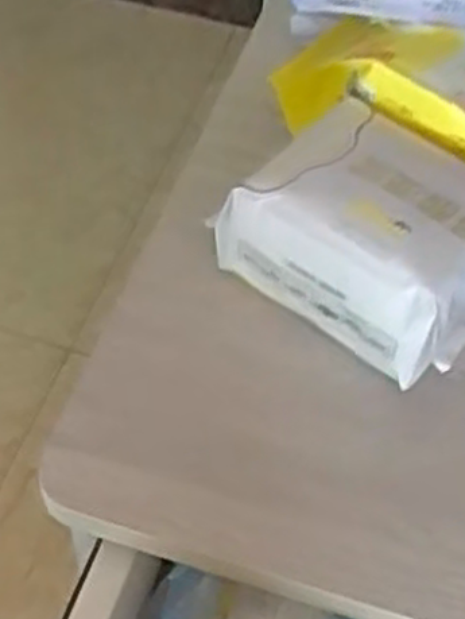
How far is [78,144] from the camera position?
179.9cm

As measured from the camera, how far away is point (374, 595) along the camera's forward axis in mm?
407

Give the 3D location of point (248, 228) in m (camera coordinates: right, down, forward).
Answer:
(0.007, -0.035, 0.466)

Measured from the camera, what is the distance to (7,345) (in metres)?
1.48

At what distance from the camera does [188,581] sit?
49.3 centimetres

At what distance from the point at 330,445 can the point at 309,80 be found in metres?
0.20

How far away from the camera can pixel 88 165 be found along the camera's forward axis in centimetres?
177.0

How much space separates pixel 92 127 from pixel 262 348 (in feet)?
4.62

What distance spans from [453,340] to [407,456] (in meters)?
0.05

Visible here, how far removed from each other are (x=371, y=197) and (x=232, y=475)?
0.429ft

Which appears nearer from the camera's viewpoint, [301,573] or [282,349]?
[301,573]

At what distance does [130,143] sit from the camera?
1.78m

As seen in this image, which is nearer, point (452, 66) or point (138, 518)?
point (138, 518)

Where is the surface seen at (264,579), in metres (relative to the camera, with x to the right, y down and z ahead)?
(0.014, 0.112, 0.414)

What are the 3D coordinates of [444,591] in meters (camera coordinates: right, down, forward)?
(0.086, 0.114, 0.407)

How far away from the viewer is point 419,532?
0.42m

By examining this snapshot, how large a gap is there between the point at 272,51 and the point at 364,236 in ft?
0.67

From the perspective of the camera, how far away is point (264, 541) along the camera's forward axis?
41.6 cm

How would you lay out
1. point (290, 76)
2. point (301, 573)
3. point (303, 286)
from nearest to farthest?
point (301, 573)
point (303, 286)
point (290, 76)

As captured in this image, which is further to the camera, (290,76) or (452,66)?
(290,76)

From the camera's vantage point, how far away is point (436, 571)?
0.41 metres

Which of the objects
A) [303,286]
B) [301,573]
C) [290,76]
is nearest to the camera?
[301,573]

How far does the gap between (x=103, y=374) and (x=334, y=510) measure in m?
0.12
